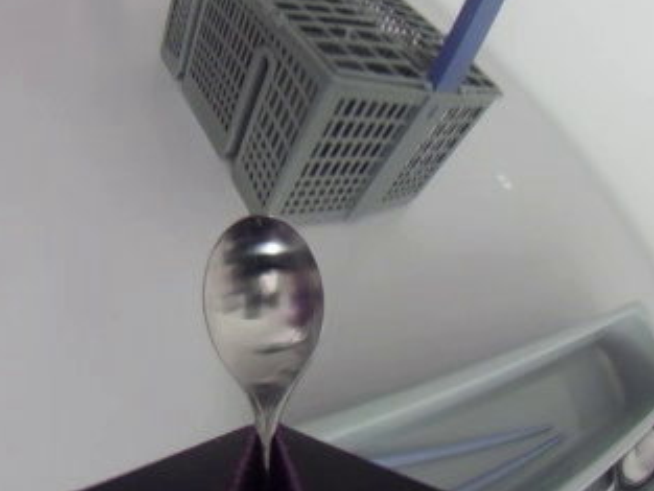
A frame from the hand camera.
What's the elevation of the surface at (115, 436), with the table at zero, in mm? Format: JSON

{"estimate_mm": 0}

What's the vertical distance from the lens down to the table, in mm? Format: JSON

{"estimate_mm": 220}

